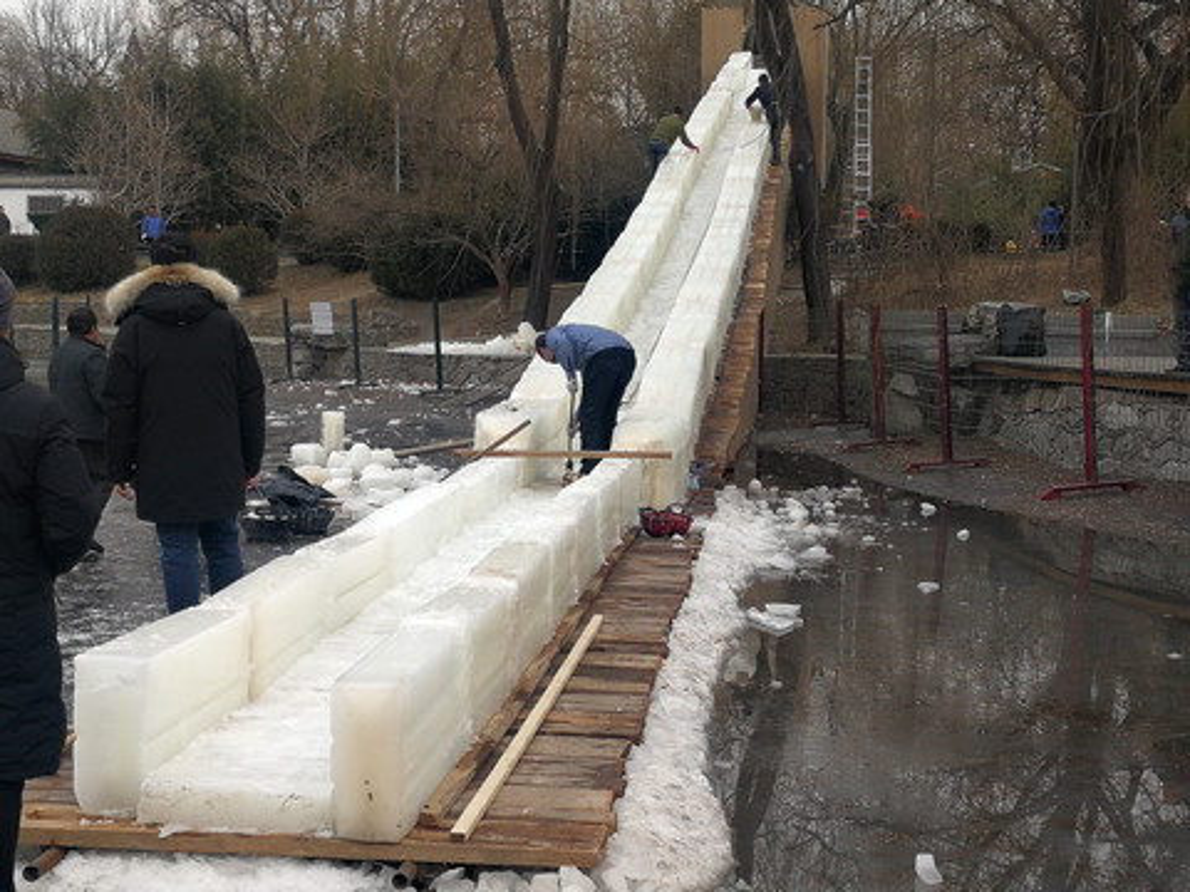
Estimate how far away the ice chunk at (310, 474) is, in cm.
1397.7
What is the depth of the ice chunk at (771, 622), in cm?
921.1
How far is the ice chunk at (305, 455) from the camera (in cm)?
1482.8
